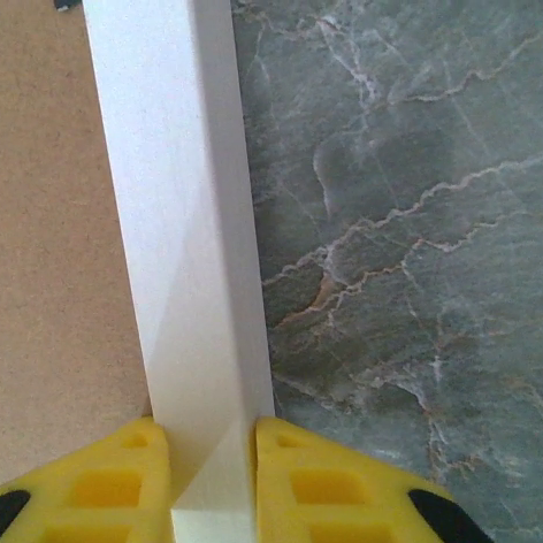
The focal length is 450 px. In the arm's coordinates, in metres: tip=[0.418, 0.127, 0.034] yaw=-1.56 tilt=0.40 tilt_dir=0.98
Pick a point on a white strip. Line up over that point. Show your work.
White strip: pixel (162, 54)
Going straight down, the gripper lands at: (219, 441)
Offset right in the image ≈ -0.007 m
Offset up in the image ≈ 0.073 m
Image right, in the arm's axes = (cos(yaw), sin(yaw)) = (cos(-1.56), sin(-1.56)) = (0.011, -1.000)
Image up, in the arm's axes = (-sin(yaw), cos(yaw)) = (1.000, 0.011)
Move = offset right × image right + offset up × image up = -0.007 × (0.011, -1.000) + 0.073 × (1.000, 0.011) = (0.073, 0.008) m
Goal = tip + move = (0.418, 0.127) + (0.073, 0.008) = (0.491, 0.135) m
Distance to move = √(0.073² + 0.008²) = 0.073 m
Lined up before moving (within 0.02 m)? 0.073 ≥ 0.02, so no
